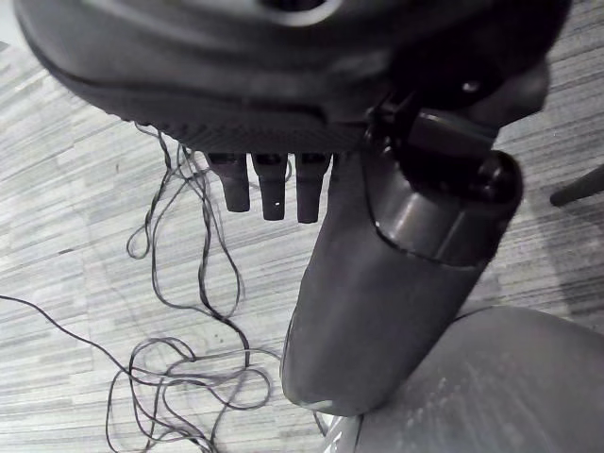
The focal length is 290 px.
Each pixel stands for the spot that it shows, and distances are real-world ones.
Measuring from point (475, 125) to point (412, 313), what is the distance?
6.5 cm

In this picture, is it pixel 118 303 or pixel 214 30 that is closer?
pixel 214 30

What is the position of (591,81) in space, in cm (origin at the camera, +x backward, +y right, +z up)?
(-50.6, 49.5, 28.3)

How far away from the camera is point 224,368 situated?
686mm

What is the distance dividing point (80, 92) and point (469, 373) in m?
0.21

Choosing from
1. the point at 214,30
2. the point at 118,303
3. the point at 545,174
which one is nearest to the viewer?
the point at 214,30

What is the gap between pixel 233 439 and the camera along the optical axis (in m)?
0.66

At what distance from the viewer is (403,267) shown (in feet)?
0.31

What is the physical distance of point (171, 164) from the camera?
2.624ft

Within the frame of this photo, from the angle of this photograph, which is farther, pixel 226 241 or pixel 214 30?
pixel 226 241

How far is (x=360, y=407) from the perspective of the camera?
0.15 meters

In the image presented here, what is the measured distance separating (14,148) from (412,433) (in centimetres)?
149.6

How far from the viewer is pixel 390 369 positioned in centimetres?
12.5

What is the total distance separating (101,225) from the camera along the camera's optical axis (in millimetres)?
854

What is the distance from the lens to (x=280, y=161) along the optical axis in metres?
0.15

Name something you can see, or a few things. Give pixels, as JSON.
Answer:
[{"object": "grey floor", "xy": [75, 264]}]

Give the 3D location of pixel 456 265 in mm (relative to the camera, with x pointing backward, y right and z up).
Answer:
(-92, 45, -8)

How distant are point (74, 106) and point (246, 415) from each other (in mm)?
1099
